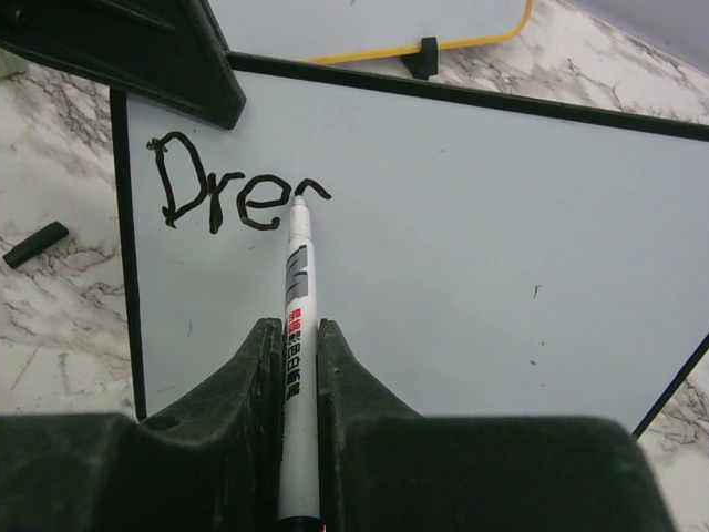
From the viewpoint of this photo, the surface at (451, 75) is 45.0 cm away.
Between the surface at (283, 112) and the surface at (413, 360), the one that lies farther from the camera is the surface at (413, 360).
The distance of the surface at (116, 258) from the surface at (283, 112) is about 20.1 cm.
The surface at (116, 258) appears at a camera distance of 31.4 cm.
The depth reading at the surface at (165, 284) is 21.0 cm.
